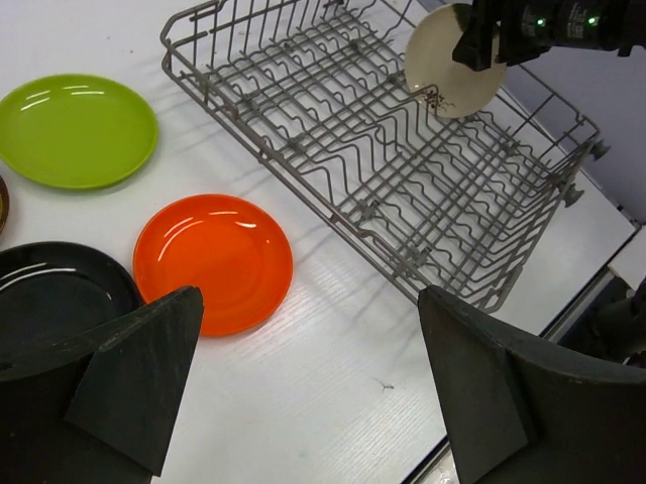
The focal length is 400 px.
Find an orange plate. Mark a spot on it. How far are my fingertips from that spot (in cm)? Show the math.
Where the fingertips would meet: at (310, 290), depth ≈ 14.9 cm
Orange plate: at (212, 242), depth ≈ 40.4 cm
Forward = object depth - fingertip depth = 40.4 - 14.9 = 25.5 cm
Right of the fingertips ≈ -11.0 cm
Down from the fingertips ≈ -2.2 cm
Distance = √(forward² + right² + down²) = √(25.5² + (-11.0)² + (-2.2)²) = 27.9 cm
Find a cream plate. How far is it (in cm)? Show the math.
Pixel: (465, 91)
Edge pixels: (419, 24), (487, 102)
Apparent size = √((487 - 419)² + (102 - 24)²) = 103 px
Actual size ≈ 14.7 cm
Depth = focal length × actual size / apparent size = 400 × 14.7 / 103 = 57.1 cm
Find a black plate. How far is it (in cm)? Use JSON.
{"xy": [62, 287], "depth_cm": 34.1}
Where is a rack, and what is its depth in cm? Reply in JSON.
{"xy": [445, 202], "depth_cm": 52.9}
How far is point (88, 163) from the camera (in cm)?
40.1
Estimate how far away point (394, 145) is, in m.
0.551
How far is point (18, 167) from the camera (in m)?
0.368
